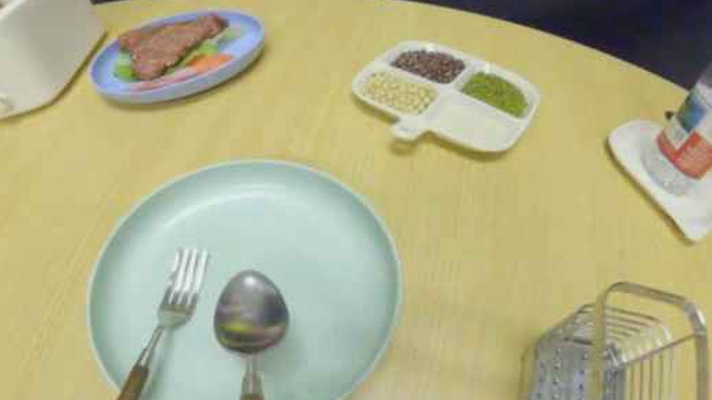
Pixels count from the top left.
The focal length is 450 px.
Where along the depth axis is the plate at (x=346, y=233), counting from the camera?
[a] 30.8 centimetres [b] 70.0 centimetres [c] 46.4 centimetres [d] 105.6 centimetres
[a] 30.8 centimetres
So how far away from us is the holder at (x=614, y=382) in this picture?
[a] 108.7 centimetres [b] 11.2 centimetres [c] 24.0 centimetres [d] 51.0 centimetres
[c] 24.0 centimetres
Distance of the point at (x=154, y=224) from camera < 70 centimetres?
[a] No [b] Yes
[b] Yes
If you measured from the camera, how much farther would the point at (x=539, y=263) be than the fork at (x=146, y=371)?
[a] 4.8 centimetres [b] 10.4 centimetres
[b] 10.4 centimetres
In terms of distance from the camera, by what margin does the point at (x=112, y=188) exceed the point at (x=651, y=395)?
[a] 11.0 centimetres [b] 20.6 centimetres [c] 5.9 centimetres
[a] 11.0 centimetres
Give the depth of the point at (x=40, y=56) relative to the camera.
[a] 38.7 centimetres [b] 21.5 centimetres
[a] 38.7 centimetres
